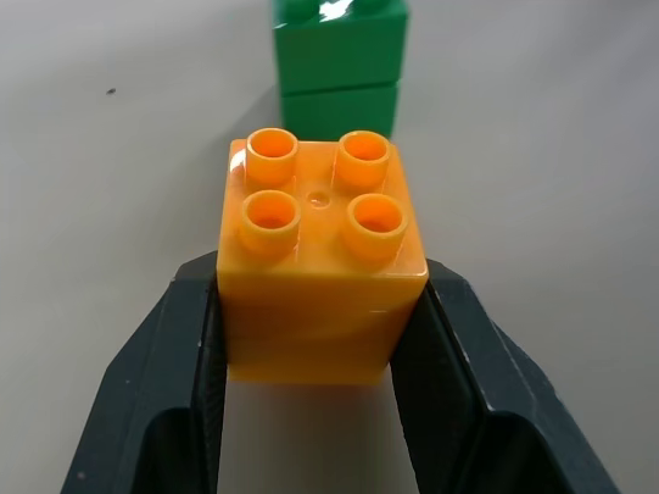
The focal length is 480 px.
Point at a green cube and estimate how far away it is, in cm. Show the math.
Location: (340, 34)
Edge pixels: (274, 22), (407, 9)
Apparent span = sqrt((407 - 274)**2 + (22 - 9)**2) = 134 px
Physical span ~ 3.1 cm
Distance = focal length * physical span / apparent span = 480 * 3.1 / 134 = 11.1 cm
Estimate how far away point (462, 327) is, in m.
0.067
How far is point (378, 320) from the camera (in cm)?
7.8
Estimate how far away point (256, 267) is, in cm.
7.3
